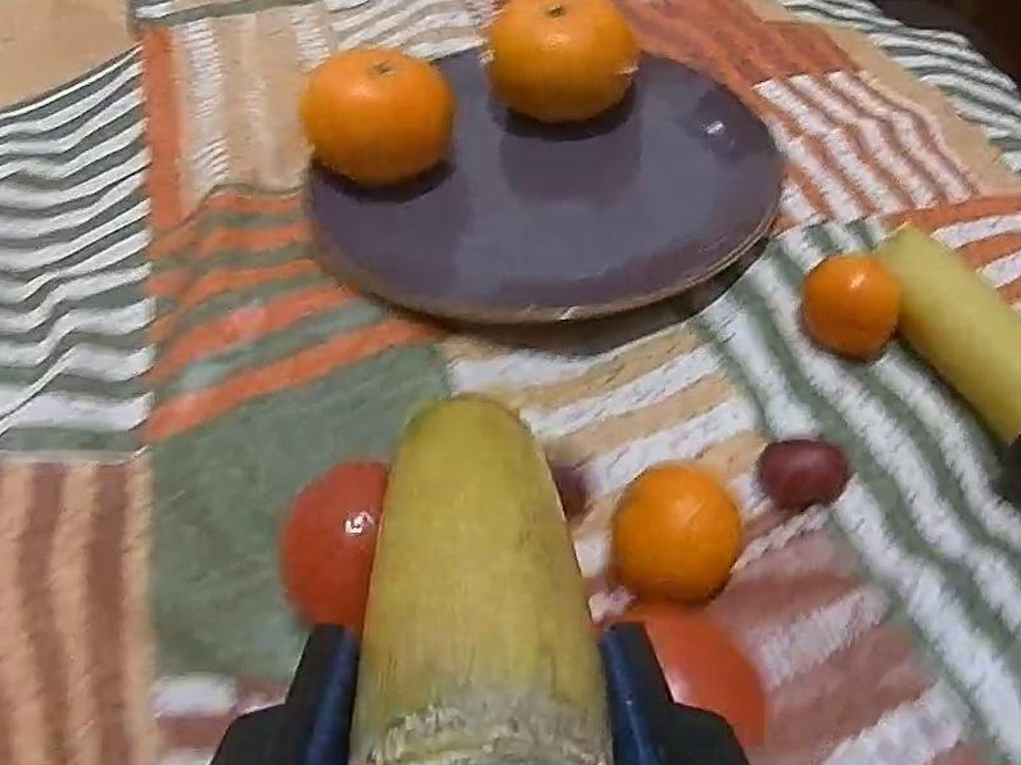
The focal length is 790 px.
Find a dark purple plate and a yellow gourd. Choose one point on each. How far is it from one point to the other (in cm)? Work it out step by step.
Dark purple plate: pixel (597, 217), depth ≈ 29.3 cm
Yellow gourd: pixel (483, 709), depth ≈ 8.8 cm
Offset across the image ≈ 12.6 cm
Depth offset = 29.3 - 8.8 = 20.5 cm
Total distance = √(offset across the image² + depth offset²) = √(12.6² + 20.5²) = 24.1 cm
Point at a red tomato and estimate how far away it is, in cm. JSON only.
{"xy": [334, 517], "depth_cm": 18.1}
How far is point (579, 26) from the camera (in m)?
0.297
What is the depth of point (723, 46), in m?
0.361
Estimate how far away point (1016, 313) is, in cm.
21.4
